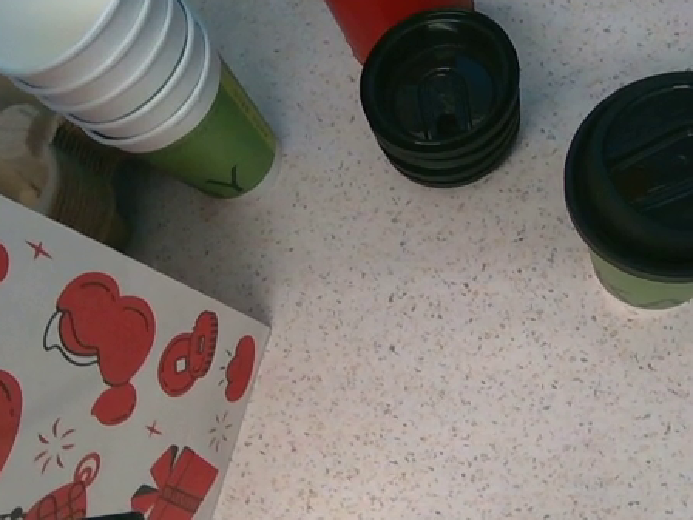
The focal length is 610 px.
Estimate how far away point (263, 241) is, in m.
0.412
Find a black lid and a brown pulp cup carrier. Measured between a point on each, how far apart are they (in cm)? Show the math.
Black lid: at (684, 167), depth ≈ 23.1 cm
Brown pulp cup carrier: at (22, 148), depth ≈ 37.0 cm
Offset in the image plane ≈ 35.2 cm
Depth offset = 37.0 − 23.1 = 13.9 cm
Straight-line distance = √(offset in the image plane² + depth offset²) = √(35.2² + 13.9²) = 37.8 cm
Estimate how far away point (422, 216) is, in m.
0.386
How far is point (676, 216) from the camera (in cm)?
22.8
